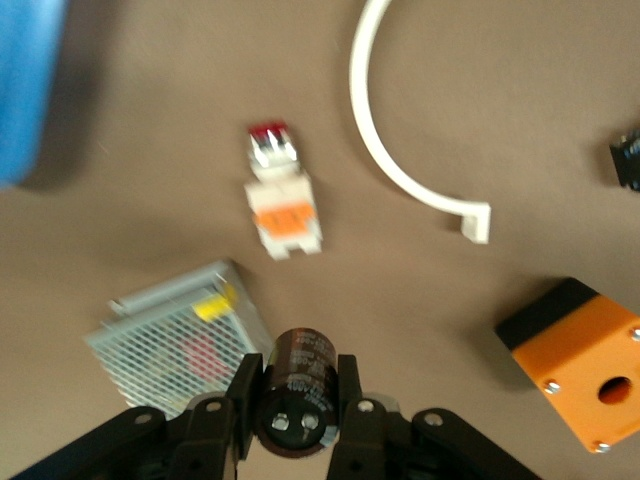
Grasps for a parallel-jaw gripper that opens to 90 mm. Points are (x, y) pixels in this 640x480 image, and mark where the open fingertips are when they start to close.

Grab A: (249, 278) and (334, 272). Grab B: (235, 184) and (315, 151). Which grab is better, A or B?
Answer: B

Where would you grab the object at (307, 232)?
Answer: [[238, 195], [327, 176]]

